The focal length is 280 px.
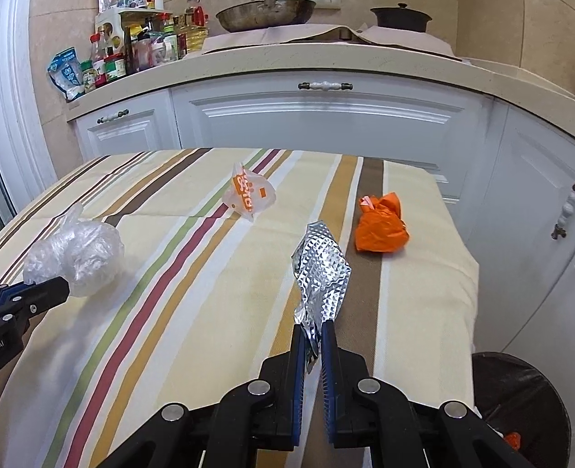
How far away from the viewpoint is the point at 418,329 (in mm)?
156

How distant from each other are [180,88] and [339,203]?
570 millimetres

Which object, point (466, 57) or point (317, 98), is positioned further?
point (466, 57)

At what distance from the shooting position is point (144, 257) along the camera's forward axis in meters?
0.24

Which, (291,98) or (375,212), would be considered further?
(291,98)

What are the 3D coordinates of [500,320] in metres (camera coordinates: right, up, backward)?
(0.481, -0.184, -0.475)

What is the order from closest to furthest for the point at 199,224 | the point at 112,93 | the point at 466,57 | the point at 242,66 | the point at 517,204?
the point at 199,224 → the point at 517,204 → the point at 242,66 → the point at 112,93 → the point at 466,57

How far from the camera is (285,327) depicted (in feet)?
0.56

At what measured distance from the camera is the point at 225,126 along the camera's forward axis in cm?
66.1

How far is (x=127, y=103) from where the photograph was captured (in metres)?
0.62

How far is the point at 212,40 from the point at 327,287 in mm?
848

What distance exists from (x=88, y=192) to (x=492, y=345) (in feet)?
2.96

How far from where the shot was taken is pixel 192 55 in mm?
605

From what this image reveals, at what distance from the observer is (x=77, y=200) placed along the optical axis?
381 mm

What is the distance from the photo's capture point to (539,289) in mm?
351

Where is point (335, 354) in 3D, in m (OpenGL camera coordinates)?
(0.016, -0.041, -0.089)

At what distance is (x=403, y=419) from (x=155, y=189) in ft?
1.26

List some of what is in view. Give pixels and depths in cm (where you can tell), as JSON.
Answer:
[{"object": "black-lined trash bin", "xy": [522, 413], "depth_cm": 24.1}, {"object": "clear bag", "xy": [77, 256]}, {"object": "crumpled orange bag", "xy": [381, 230], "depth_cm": 19.9}, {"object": "white-and-orange printed bag", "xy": [248, 195], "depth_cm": 26.4}]
